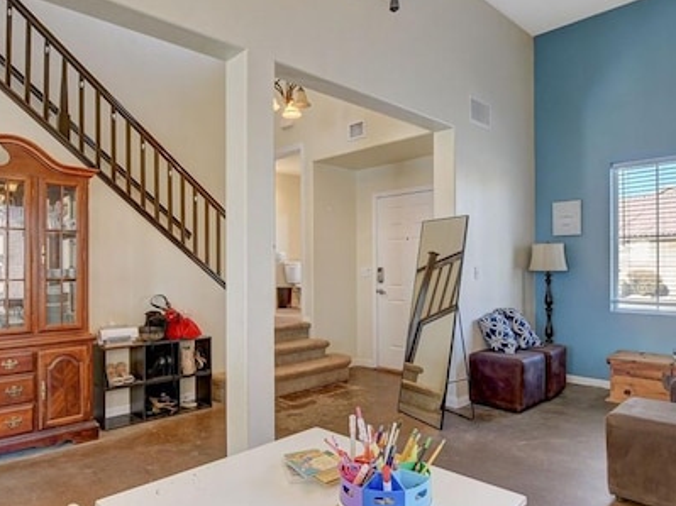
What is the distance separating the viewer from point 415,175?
6.03 m

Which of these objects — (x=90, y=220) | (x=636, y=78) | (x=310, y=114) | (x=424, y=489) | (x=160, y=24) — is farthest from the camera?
(x=310, y=114)

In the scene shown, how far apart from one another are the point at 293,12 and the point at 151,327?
2.70 meters

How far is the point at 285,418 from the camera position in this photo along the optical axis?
413 cm

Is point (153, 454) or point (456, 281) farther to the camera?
point (456, 281)

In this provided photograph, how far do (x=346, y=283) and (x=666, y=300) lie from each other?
11.3 feet

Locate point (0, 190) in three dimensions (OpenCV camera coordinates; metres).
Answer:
(-2.29, -0.42, 3.38)

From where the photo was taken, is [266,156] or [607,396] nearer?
[266,156]

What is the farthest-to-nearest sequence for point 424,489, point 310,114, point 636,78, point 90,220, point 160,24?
point 310,114, point 636,78, point 90,220, point 160,24, point 424,489

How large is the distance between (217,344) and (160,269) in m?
0.96

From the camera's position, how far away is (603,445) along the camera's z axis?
3.60 meters

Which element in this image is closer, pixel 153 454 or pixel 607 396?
pixel 153 454

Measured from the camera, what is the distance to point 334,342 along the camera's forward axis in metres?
6.18

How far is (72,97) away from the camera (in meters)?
4.60

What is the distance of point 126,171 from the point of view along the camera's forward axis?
4.70 meters

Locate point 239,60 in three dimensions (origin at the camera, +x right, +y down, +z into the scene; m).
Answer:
(-0.55, -1.08, 2.83)

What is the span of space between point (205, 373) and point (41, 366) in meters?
1.39

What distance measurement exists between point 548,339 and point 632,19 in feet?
11.0

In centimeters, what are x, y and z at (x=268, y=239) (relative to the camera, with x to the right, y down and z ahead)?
(-40, -7, 284)

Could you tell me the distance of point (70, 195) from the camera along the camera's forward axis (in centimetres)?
370

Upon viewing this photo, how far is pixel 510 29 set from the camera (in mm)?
5432

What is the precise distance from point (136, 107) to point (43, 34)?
961mm

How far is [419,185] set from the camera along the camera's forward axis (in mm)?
5983
